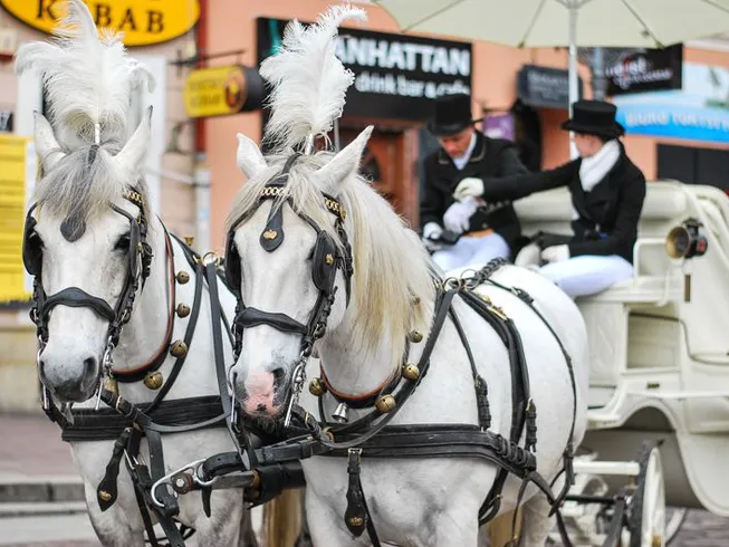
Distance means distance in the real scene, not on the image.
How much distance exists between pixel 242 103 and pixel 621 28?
1008 centimetres

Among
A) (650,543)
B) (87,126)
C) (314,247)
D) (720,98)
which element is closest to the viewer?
(314,247)

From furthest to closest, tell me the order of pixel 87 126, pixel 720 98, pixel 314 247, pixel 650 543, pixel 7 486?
pixel 720 98 → pixel 7 486 → pixel 650 543 → pixel 87 126 → pixel 314 247

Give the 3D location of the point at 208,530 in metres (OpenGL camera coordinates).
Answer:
(-0.55, -0.90, -8.98)

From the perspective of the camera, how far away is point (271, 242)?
7.34 m

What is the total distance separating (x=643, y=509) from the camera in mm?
12491

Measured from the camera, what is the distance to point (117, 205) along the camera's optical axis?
27.1 ft

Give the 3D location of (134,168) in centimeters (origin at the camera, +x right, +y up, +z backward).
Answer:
(-77, 35, -855)

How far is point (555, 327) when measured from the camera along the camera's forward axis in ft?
36.1

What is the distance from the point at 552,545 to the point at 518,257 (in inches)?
95.6

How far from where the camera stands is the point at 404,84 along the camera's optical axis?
30.5 meters

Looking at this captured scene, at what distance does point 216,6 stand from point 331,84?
2037cm

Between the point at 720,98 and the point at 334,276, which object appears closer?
the point at 334,276

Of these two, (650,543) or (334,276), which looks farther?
(650,543)

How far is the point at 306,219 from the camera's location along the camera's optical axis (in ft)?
24.5

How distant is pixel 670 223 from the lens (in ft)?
45.6

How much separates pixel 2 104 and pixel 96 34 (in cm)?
1691

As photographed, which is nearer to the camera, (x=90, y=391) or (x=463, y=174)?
(x=90, y=391)

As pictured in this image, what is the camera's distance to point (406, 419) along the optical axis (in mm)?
8334

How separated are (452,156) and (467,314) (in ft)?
13.7

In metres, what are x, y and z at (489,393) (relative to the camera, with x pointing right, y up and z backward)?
(0.43, -0.41, -8.83)

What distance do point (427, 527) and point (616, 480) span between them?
6.11 m

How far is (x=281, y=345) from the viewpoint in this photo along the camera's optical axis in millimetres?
7199
